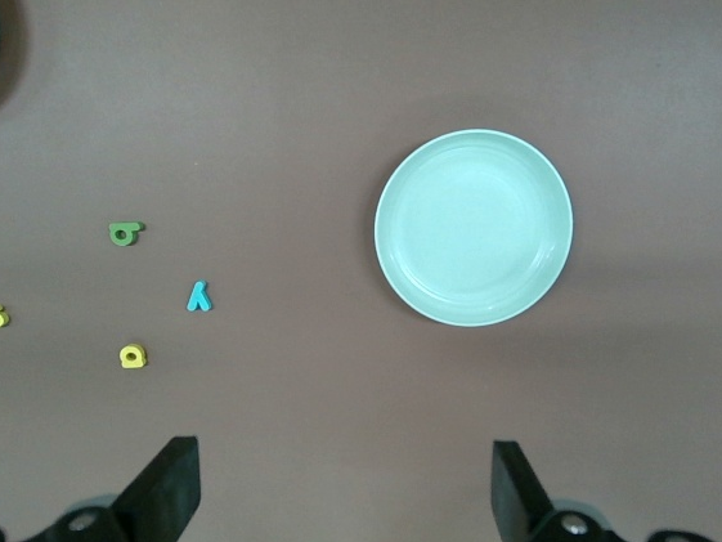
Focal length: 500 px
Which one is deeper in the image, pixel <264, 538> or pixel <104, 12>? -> Pixel <264, 538>
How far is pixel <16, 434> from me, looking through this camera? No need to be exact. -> About 598 millimetres
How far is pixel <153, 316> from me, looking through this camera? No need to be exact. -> About 557 millimetres
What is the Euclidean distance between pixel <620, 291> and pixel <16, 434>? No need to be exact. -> About 711 millimetres
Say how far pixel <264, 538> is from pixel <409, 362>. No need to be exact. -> About 295 millimetres
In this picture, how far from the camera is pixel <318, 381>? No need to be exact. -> About 566 millimetres
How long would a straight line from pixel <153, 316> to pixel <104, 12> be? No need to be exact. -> About 308 millimetres
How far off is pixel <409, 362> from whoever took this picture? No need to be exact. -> About 556 millimetres
